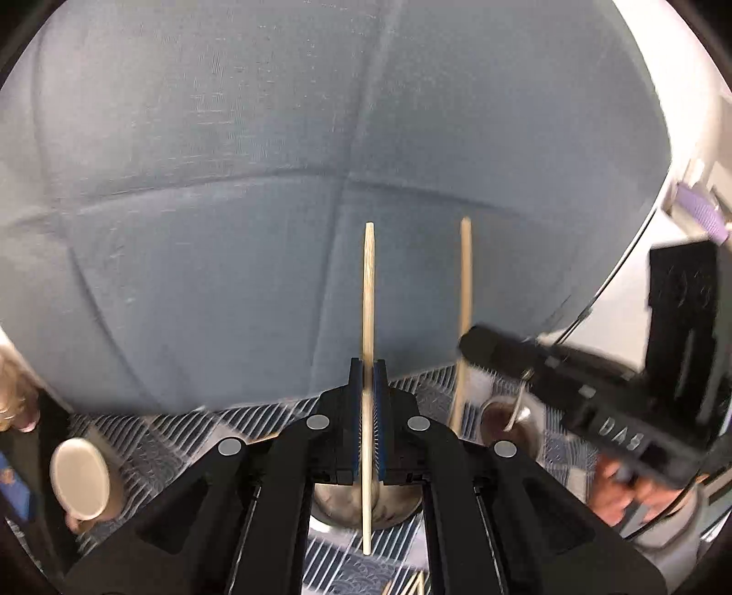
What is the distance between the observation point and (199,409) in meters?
0.308

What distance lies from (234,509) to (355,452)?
0.120 ft

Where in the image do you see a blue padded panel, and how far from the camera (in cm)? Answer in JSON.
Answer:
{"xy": [229, 183], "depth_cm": 13.6}

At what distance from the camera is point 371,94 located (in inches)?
4.96

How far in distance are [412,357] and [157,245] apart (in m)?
0.343

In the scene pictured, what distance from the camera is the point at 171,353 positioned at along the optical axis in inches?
8.50

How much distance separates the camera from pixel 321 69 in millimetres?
108

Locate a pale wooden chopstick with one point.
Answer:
(368, 293)

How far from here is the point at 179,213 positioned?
5.33 inches

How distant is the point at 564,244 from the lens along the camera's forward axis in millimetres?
317

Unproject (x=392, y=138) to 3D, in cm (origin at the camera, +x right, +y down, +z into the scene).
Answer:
(1.7, -9.6, 15.0)

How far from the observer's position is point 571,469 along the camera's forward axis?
14.19 inches

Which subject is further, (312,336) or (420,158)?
(312,336)

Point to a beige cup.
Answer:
(80, 478)

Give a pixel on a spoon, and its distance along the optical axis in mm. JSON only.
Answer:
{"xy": [508, 426], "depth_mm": 397}

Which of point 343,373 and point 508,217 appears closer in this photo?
point 508,217

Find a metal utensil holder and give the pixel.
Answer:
[394, 504]

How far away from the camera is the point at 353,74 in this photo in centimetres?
11.4

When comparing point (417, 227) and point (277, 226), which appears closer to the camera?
point (277, 226)

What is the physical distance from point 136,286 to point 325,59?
19.1 cm

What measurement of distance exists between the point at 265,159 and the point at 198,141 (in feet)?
0.132

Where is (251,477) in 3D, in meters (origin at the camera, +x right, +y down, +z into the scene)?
(-0.030, 0.048, 0.060)
